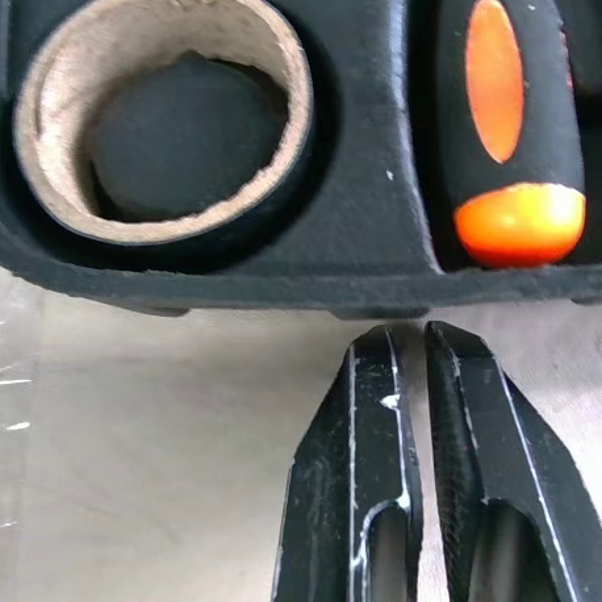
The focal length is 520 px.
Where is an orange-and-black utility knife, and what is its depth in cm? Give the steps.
Location: (510, 149)
Edge pixels: (439, 122), (574, 112)
Size in the image = √((574 − 439)² + (122 − 112)²) = 135 px
True size ≈ 2.3 cm
Distance = focal length × true size / size in the image = 520 × 2.3 / 135 = 8.9 cm
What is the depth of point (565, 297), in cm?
7.4
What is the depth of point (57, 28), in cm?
10.0
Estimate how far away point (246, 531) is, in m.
0.09
